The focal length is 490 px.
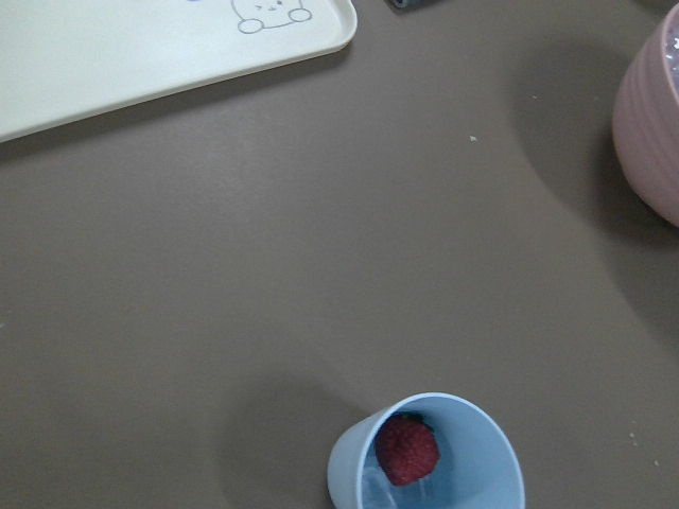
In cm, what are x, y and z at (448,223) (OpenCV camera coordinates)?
(7.6, -2.4, 34.8)

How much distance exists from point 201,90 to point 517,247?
24.5cm

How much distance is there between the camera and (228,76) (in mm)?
329

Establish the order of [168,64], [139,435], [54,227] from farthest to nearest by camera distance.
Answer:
1. [168,64]
2. [54,227]
3. [139,435]

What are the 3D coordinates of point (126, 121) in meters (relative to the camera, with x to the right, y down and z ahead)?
(-0.131, -0.084, 0.303)

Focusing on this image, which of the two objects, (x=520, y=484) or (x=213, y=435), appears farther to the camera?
(x=213, y=435)

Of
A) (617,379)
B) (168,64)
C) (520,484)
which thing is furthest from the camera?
(617,379)

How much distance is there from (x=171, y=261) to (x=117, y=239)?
32 mm

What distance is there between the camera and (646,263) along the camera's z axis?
0.390 metres

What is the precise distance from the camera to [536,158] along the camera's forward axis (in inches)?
15.46

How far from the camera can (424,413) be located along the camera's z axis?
0.829 feet

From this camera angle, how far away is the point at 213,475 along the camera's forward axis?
25.4cm

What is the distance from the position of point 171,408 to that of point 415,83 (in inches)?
11.30

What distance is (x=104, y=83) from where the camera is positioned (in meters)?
0.305

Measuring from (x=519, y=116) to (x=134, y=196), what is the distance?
0.987ft

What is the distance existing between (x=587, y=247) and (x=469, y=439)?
20.7 cm

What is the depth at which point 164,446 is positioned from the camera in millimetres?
252

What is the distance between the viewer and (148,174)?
0.972 feet

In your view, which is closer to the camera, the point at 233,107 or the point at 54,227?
the point at 54,227

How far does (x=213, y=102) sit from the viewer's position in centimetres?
32.5

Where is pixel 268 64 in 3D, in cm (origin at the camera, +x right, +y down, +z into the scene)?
(-4.9, -13.3, 33.9)

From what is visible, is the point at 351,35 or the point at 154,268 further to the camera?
the point at 351,35

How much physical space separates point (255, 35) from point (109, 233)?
0.575 ft
